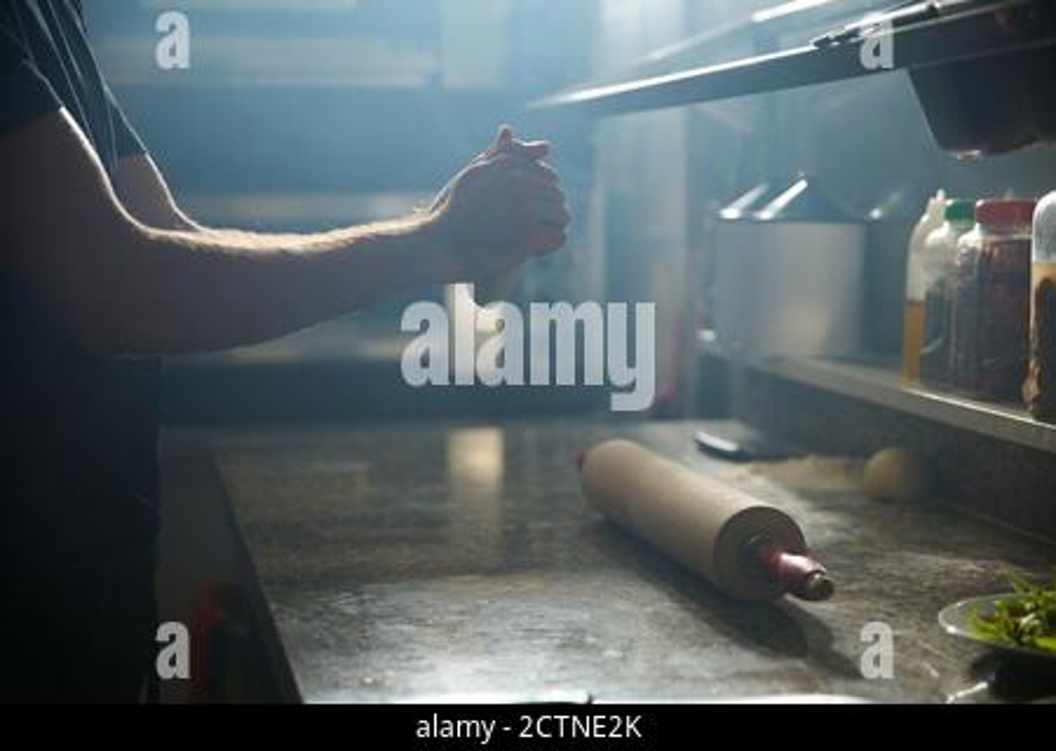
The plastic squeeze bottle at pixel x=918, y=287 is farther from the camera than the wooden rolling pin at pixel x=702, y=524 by 1.3 ft.
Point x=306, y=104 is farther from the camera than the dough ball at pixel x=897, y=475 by 2.5 ft.
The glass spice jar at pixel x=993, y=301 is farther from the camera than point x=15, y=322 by 1.1 ft.
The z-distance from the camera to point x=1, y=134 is 6.1 ft.
